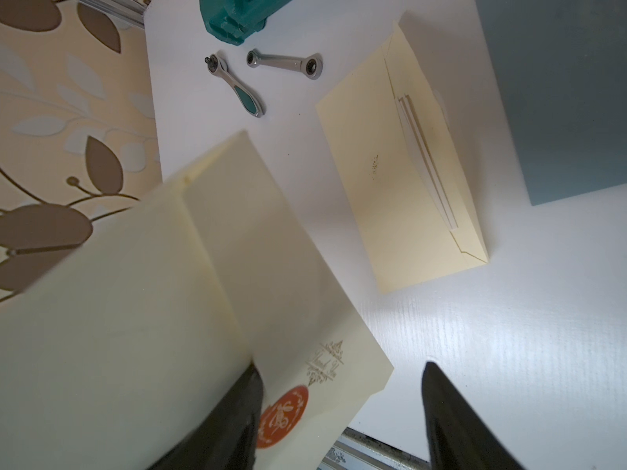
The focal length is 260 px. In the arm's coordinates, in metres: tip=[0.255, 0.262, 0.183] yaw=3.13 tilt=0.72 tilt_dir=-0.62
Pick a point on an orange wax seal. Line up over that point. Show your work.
Orange wax seal: at (283, 414)
Spot straight below the gripper: (454, 278)
Offset right in the image ≈ -0.021 m
Offset up in the image ≈ -0.016 m
Image right, in the arm's axes = (cos(yaw), sin(yaw)) = (cos(3.13), sin(3.13)) = (-1.000, 0.012)
Image up, in the arm's axes = (-sin(yaw), cos(yaw)) = (-0.012, -1.000)
Move = offset right × image right + offset up × image up = -0.021 × (-1.000, 0.012) + (-0.016) × (-0.012, -1.000) = (0.021, 0.016) m
Goal = tip + move = (0.255, 0.262) + (0.021, 0.016) = (0.276, 0.278) m
Distance to move = √(0.021² + 0.016²) = 0.026 m
Lined up before the move (within 0.02 m)? 0.026 ≥ 0.02, so no
